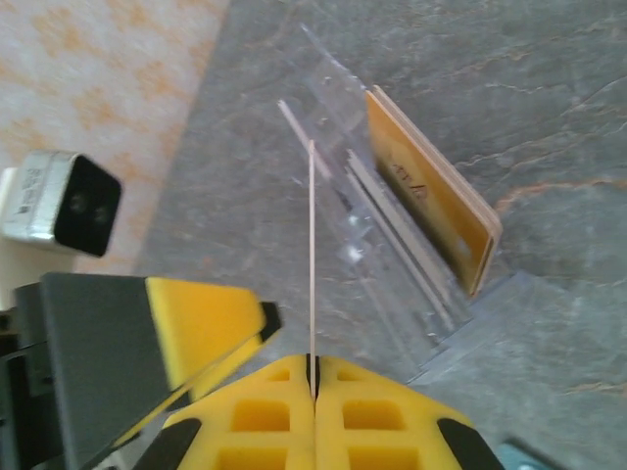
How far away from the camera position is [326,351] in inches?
11.75

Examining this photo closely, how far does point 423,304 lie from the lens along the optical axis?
0.832ft

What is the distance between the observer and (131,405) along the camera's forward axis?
4.28 inches

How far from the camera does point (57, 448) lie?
4.70 inches

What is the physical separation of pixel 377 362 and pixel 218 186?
0.279 metres

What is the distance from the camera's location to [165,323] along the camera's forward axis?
0.116 m

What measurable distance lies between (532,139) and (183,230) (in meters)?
0.394

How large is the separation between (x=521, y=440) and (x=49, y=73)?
0.614 metres

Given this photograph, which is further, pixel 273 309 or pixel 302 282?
pixel 302 282

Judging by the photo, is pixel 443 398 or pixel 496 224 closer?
pixel 496 224

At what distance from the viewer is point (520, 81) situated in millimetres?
240

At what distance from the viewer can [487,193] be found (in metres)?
0.241

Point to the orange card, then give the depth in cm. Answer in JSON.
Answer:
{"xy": [428, 190], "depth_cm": 15.2}

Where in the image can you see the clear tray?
(345, 117)

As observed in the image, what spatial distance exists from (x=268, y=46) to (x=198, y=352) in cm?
40.4

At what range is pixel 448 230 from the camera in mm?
151

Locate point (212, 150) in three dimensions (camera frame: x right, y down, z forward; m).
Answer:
(-0.131, -0.101, 0.474)

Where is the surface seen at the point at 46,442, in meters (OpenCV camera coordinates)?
(-0.085, 0.066, 0.119)

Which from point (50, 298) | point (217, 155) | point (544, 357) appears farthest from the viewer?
point (217, 155)
